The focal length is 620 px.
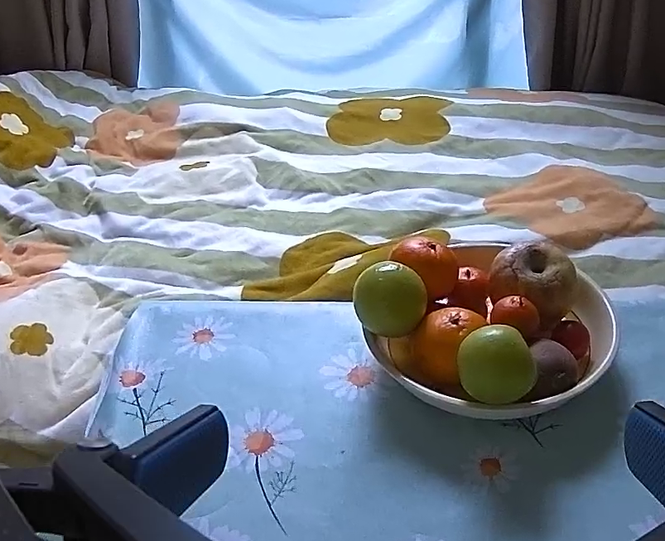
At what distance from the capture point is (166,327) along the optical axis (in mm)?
534

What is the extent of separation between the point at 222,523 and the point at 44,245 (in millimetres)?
824

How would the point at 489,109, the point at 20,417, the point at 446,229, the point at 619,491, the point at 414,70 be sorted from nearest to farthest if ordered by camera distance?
the point at 619,491
the point at 20,417
the point at 446,229
the point at 489,109
the point at 414,70

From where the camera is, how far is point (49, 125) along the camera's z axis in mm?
1320

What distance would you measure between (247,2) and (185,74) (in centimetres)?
29.1

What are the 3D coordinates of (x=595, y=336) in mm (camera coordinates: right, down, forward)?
(206, 53, 456)

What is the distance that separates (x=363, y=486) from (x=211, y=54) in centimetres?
158.3

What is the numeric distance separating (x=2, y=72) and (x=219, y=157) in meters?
0.92

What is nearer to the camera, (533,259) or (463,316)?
(463,316)

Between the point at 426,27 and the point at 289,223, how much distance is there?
35.99 inches

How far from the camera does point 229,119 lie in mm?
1311

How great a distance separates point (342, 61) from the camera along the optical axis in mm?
1694

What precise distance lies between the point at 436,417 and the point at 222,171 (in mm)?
844

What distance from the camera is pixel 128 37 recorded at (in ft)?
5.39

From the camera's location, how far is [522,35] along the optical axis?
5.185 feet

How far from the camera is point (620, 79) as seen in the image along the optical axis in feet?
4.92

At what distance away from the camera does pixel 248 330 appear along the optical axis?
0.53 meters

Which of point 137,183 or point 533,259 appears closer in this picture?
point 533,259

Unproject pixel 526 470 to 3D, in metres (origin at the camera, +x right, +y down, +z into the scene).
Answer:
(0.126, 0.134, 0.382)

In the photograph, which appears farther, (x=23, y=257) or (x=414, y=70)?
(x=414, y=70)

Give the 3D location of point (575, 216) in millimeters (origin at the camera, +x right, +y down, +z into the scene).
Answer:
(392, -89, 949)

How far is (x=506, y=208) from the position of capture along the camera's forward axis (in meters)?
0.99

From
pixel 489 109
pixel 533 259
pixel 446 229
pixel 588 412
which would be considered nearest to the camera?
pixel 588 412
